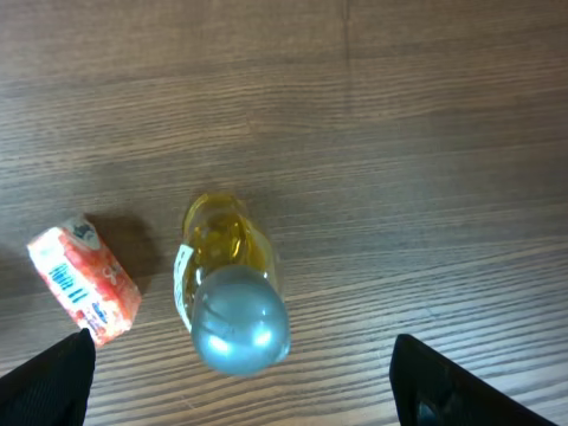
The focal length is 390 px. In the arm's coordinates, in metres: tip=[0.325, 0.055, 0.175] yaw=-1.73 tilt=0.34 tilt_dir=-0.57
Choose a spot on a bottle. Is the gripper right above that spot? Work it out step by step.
Bottle: pixel (228, 301)
Where the gripper would land: (232, 321)
Error right in the image ≈ -0.001 m
Error up in the image ≈ 0.006 m
Image right, in the arm's axes = (cos(yaw), sin(yaw)) = (cos(-1.73), sin(-1.73)) = (-0.159, -0.987)
Image up, in the arm's axes = (-sin(yaw), cos(yaw)) = (0.987, -0.159)
Move = error right × image right + error up × image up = -0.001 × (-0.159, -0.987) + 0.006 × (0.987, -0.159) = (0.006, 0.000) m
New position = tip + move = (0.325, 0.055) + (0.006, 0.000) = (0.331, 0.055) m
Length of the move = √(0.006² + 0.000²) = 0.006 m
Lined up (within 0.02 m)? 0.006 < 0.02, so yes
